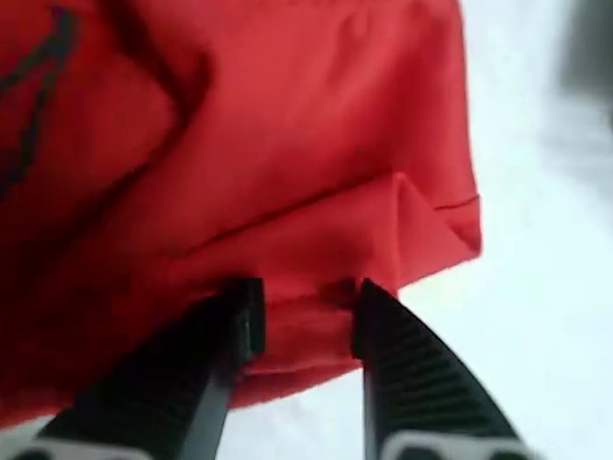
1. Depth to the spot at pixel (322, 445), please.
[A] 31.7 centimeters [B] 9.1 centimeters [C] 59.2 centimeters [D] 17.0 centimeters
D
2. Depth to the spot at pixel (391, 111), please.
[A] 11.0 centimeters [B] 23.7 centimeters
A
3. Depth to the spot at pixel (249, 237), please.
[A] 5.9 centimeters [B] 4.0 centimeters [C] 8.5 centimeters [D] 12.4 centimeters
D
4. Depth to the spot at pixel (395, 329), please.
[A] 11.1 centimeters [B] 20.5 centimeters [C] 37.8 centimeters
A
